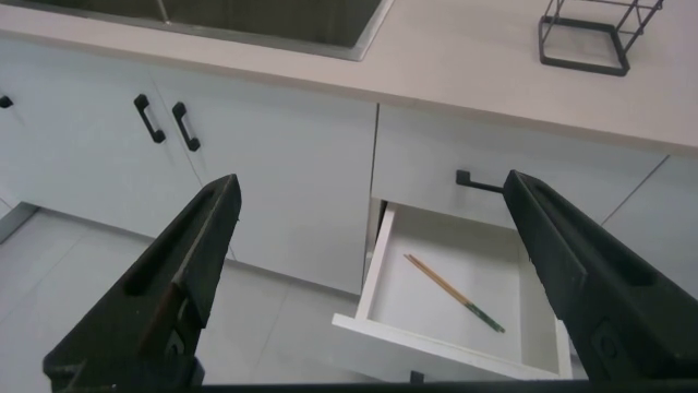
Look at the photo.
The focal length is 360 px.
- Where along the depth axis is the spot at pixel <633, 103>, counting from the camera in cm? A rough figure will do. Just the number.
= 46
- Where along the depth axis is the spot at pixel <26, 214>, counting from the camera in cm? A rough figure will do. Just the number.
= 117
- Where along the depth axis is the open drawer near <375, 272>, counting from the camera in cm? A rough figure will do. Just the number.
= 65
